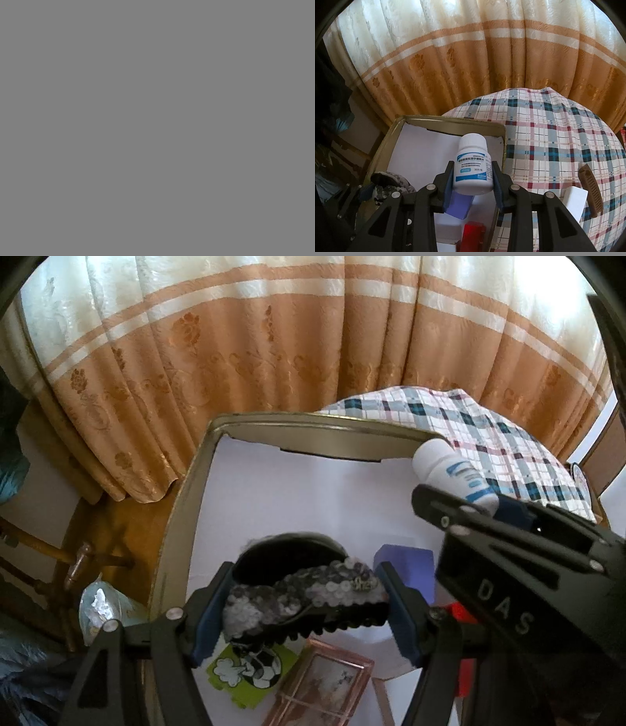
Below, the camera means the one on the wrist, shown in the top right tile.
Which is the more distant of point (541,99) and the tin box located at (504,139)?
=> Point (541,99)
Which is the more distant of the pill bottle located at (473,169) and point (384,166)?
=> Point (384,166)
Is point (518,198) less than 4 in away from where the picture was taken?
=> Yes
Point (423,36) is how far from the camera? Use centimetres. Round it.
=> 36 cm
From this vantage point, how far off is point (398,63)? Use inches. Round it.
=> 17 in
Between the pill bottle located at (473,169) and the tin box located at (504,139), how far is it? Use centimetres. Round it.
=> 7 cm
